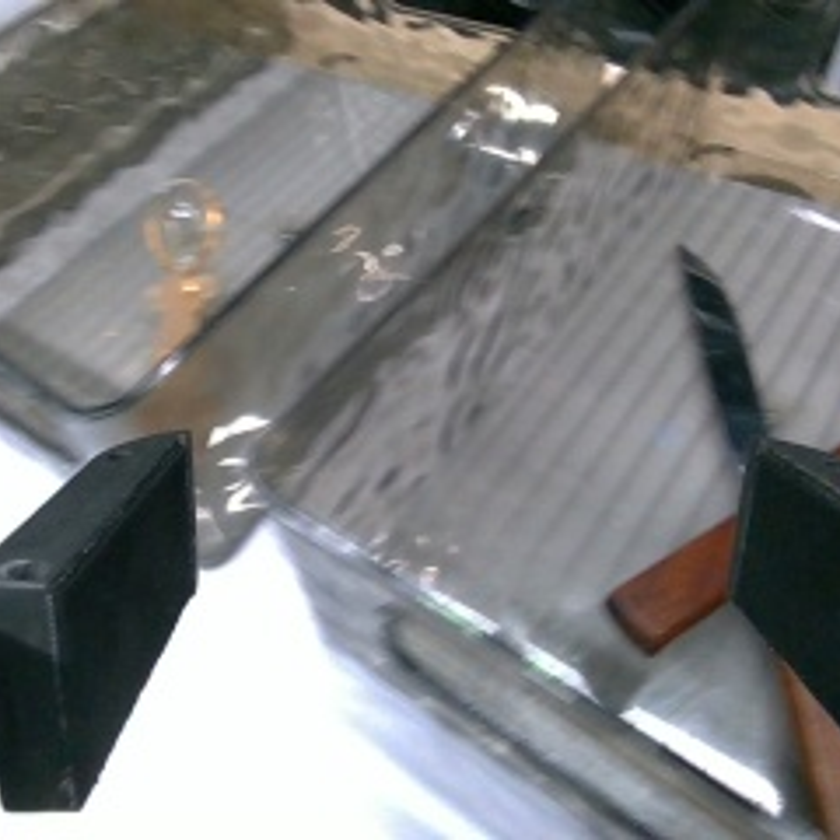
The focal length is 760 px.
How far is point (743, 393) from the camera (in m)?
0.233
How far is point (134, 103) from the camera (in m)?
0.326
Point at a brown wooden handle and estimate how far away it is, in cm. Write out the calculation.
Position in the image: (673, 593)
Endpoints: (668, 559), (706, 617)
Size in pixels = √((706 - 668)² + (617 - 559)²) = 69 px
True size ≈ 1.5 cm
Distance = focal length × true size / size in pixels = 760 × 1.5 / 69 = 16.5 cm
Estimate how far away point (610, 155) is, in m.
0.232
